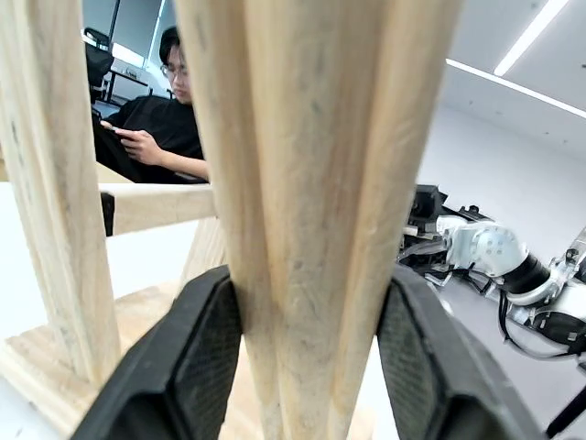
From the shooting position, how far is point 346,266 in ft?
0.226

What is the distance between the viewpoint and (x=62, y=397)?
164 millimetres

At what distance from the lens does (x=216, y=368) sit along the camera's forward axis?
0.070 meters

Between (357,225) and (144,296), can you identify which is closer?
(357,225)

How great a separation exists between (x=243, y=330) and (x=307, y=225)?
45 mm

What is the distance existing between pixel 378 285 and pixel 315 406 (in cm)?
5.7

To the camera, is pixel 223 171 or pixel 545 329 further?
pixel 545 329

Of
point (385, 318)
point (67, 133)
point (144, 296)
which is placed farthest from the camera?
point (144, 296)

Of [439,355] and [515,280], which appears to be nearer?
[439,355]

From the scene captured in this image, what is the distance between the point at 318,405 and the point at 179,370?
0.206 ft

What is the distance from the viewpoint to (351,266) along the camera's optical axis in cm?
6.9

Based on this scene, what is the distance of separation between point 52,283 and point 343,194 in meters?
0.171

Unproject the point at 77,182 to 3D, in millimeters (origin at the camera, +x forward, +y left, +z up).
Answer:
(117, 94, 24)

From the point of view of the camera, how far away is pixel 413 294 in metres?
0.069

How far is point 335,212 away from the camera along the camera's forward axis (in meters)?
0.062

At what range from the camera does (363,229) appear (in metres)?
0.064

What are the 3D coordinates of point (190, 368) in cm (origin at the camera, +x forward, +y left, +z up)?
(5.8, 2.3, -2.7)

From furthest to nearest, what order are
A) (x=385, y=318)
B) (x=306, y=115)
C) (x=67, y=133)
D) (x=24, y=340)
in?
(x=24, y=340) > (x=67, y=133) > (x=385, y=318) > (x=306, y=115)

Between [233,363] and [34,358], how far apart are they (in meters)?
0.182

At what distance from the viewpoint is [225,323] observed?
7.5 centimetres

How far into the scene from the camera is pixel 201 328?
0.063 m

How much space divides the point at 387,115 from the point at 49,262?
170mm

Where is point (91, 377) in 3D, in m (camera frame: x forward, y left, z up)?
(0.173, 0.132, -0.085)
